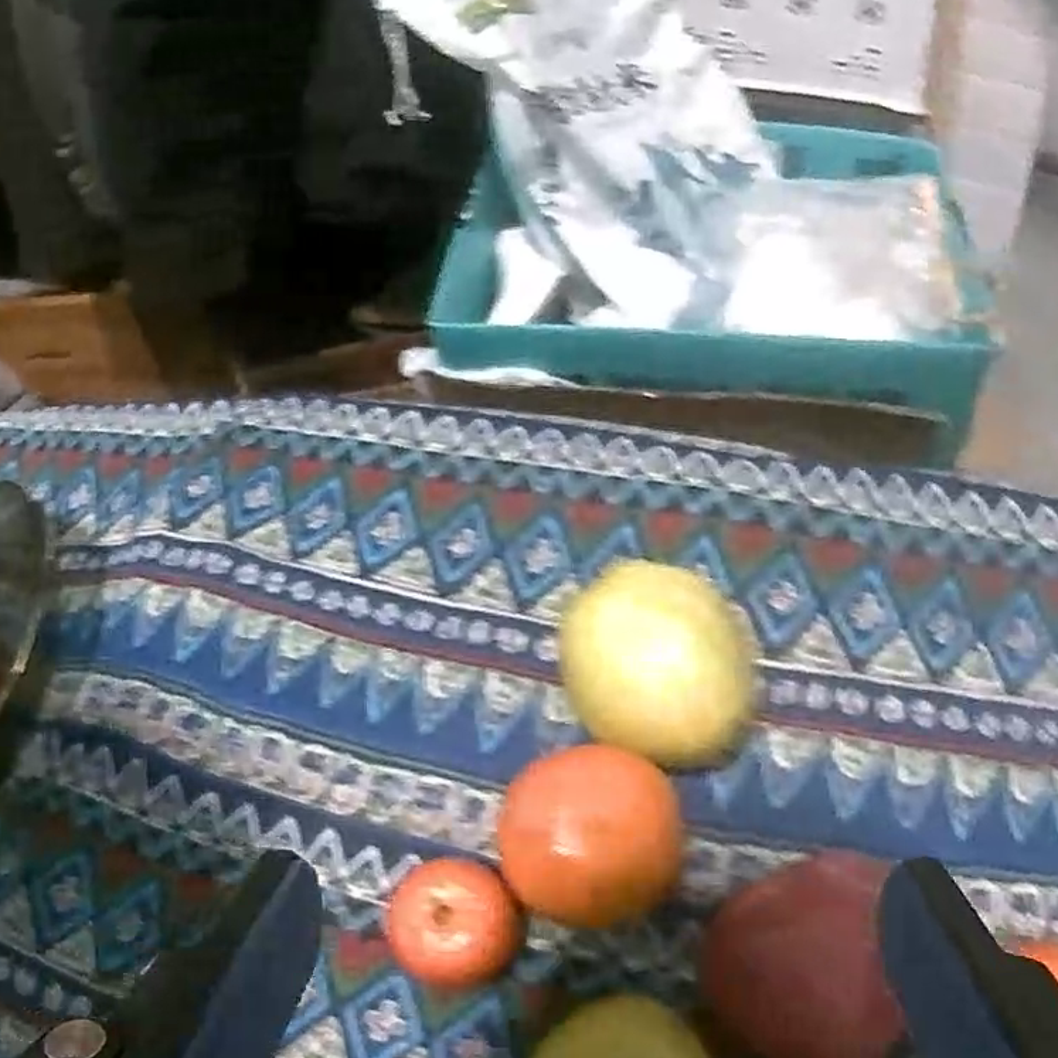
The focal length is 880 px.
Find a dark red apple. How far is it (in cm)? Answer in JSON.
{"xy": [802, 968], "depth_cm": 23.7}
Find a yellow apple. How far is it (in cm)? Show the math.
Position in the image: (656, 660)
Edges: (558, 622), (758, 701)
Span in pixels = √((758 - 558)² + (701 - 622)²) = 215 px
True span ≈ 7.7 cm
Distance from the camera = focal length × true span / span in pixels = 880 × 7.7 / 215 = 31.5 cm
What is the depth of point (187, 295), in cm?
61.5
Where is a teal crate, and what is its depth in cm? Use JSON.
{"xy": [717, 351], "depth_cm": 49.2}
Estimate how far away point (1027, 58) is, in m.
0.761
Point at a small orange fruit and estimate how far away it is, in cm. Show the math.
Position in the image: (452, 925)
Edges: (415, 867), (490, 981)
Span in pixels = √((490 - 415)² + (981 - 867)²) = 136 px
True span ≈ 4.5 cm
Distance from the camera = focal length × true span / span in pixels = 880 × 4.5 / 136 = 29.1 cm
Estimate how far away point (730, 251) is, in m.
0.513
